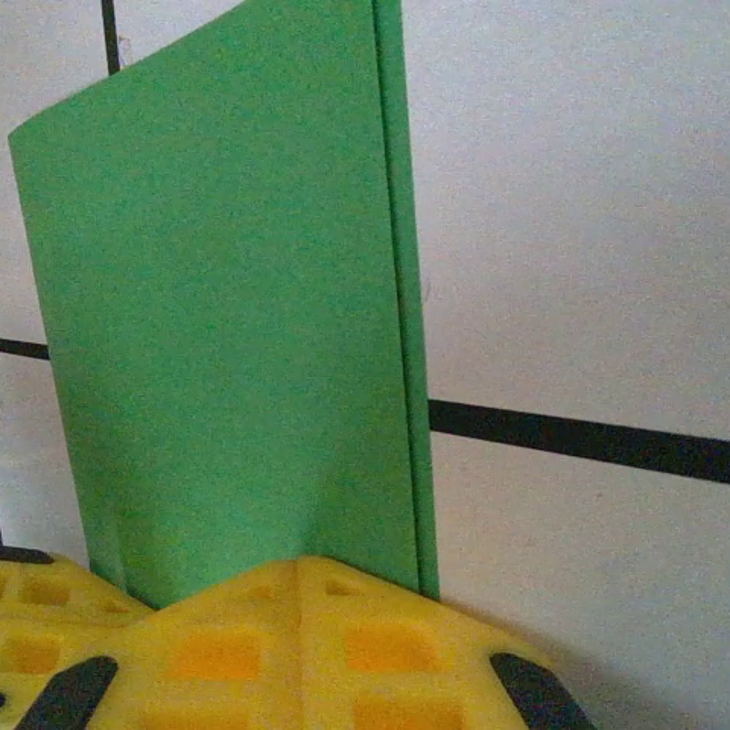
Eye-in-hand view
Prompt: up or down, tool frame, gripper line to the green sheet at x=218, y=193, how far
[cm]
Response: up: 5.8 centimeters

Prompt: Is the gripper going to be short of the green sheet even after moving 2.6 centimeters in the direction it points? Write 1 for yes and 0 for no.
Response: 0

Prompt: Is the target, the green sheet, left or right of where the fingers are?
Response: left

